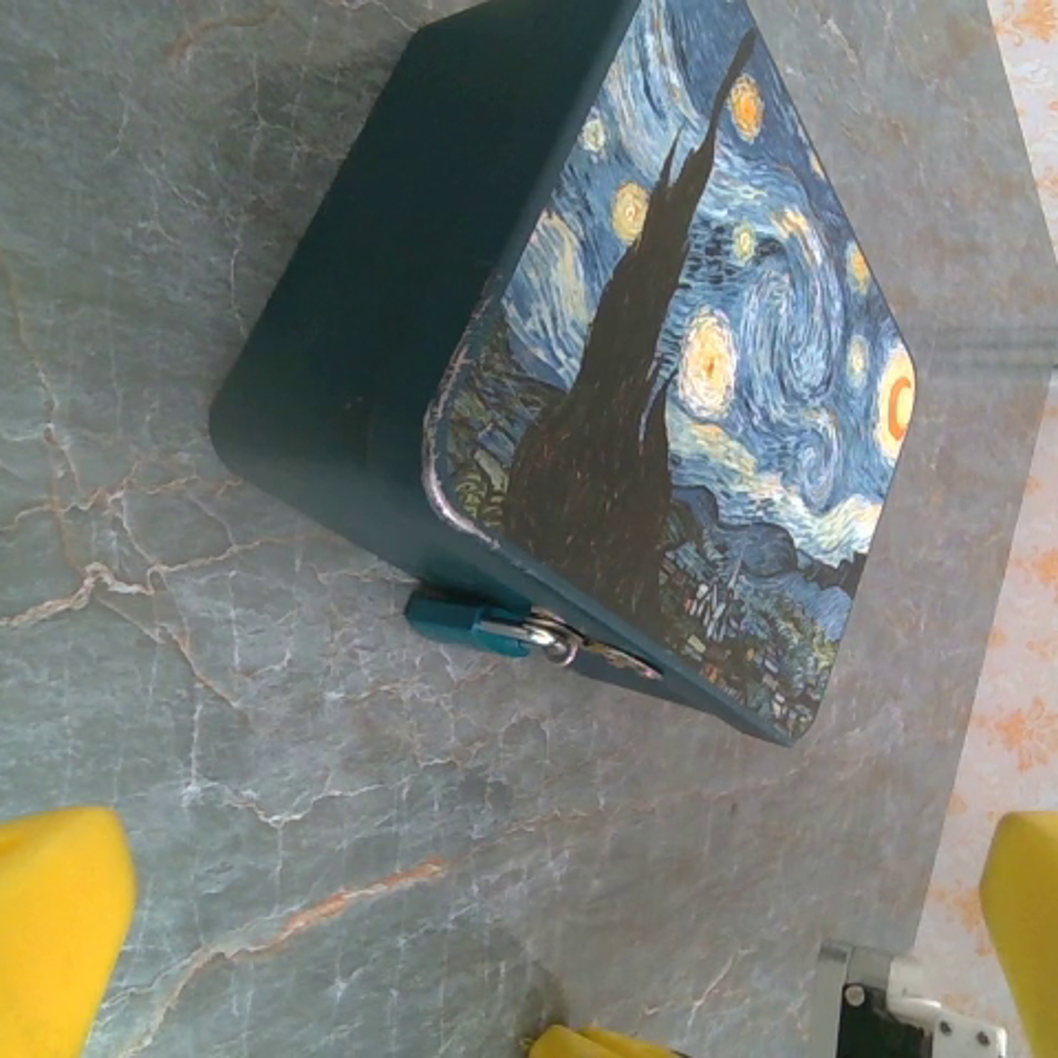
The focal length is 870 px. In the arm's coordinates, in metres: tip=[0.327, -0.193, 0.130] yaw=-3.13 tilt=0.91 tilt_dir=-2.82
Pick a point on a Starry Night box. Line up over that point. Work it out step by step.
Starry Night box: pixel (578, 362)
Spot straight below the gripper: (89, 636)
Error right in the image ≈ 0.060 m
Error up in the image ≈ 0.051 m
Image right, in the arm's axes = (cos(yaw), sin(yaw)) = (cos(-3.13), sin(-3.13)) = (-1.000, -0.012)
Image up, in the arm's axes = (-sin(yaw), cos(yaw)) = (0.012, -1.000)
Move = error right × image right + error up × image up = 0.060 × (-1.000, -0.012) + 0.051 × (0.012, -1.000) = (-0.059, -0.052) m
Target = tip + move = (0.327, -0.193) + (-0.059, -0.052) = (0.268, -0.245) m
Length of the move = √((-0.059)² + (-0.052)²) = 0.079 m
Lined up before moving (within 0.02 m)? 0.079 ≥ 0.02, so no
